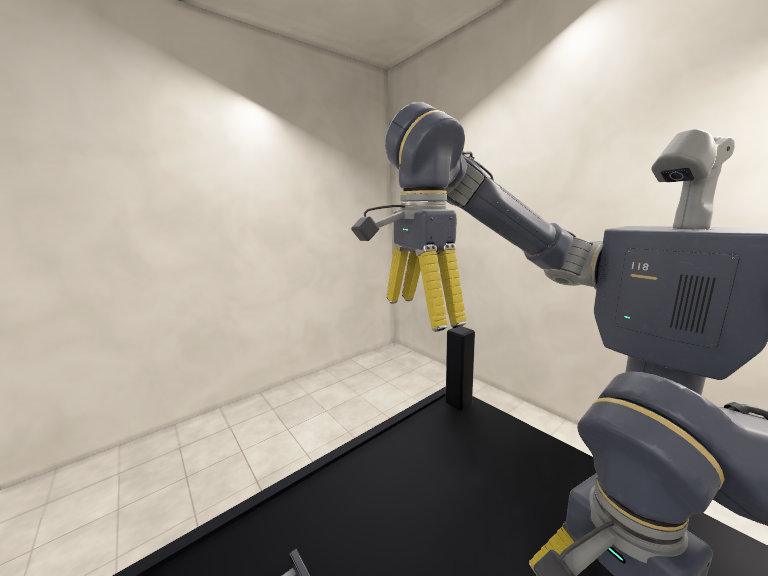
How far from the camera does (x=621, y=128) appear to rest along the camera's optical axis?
162.0 cm

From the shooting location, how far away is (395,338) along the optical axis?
346.1cm

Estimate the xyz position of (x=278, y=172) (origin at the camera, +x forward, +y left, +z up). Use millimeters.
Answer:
(2374, 814, 891)

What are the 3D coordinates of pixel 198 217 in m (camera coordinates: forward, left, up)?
(2.092, 1.261, 0.479)

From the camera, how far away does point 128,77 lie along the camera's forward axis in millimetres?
1763

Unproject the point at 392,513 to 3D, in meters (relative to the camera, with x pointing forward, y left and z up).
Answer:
(0.685, -0.019, -0.502)

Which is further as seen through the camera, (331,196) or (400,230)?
(331,196)

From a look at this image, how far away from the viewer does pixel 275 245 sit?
2.45 m

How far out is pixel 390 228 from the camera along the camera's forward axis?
10.399 ft

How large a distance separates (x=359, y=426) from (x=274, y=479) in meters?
0.61

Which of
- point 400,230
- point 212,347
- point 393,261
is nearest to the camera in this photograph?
point 400,230

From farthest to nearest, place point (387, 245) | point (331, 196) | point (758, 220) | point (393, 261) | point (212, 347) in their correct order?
point (387, 245) → point (331, 196) → point (212, 347) → point (758, 220) → point (393, 261)

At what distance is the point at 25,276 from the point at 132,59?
1.34m

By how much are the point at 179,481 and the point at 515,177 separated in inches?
109.28

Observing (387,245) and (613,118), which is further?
(387,245)

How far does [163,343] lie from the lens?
2.08 meters

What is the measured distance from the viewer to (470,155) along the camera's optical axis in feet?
2.27

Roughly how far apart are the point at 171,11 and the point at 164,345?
2.07 metres

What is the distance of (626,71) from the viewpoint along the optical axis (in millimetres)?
1566

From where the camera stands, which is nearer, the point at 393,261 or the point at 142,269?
the point at 393,261

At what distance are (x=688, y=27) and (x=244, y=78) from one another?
8.078 feet

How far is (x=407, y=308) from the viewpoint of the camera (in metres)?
3.21

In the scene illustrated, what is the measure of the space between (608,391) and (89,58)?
2618 mm
